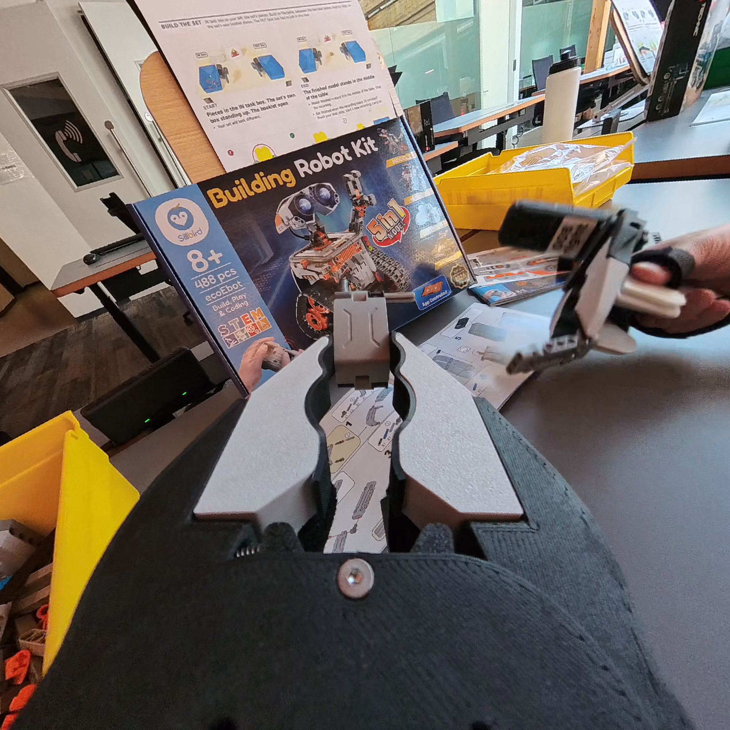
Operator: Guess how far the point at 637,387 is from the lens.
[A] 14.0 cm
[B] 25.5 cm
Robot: B
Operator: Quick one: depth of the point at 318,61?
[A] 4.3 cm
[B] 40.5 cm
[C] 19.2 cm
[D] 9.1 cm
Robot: B
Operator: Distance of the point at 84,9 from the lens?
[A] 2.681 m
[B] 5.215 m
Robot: A
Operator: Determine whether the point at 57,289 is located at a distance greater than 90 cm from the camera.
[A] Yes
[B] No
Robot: A
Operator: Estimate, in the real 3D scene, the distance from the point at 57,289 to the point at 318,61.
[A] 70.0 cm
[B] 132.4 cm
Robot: B
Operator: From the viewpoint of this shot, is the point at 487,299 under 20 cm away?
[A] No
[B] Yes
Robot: A
